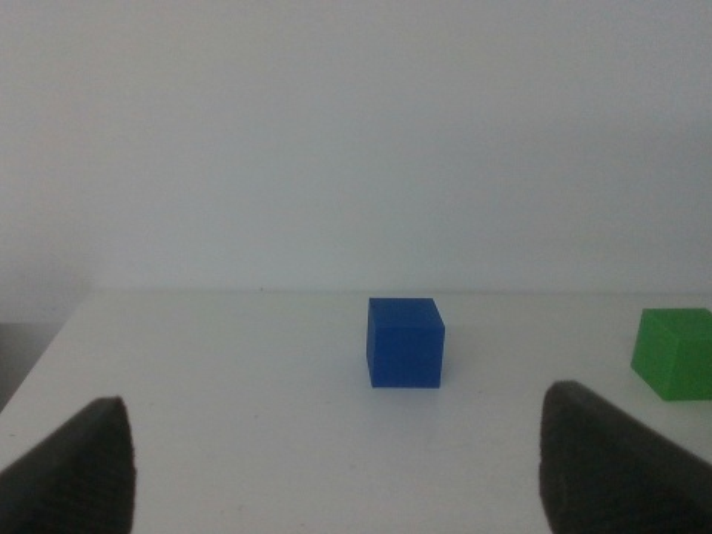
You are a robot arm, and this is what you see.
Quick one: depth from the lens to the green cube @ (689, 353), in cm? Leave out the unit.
47.1
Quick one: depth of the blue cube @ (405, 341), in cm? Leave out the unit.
48.4
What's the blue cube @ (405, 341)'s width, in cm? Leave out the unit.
5.6
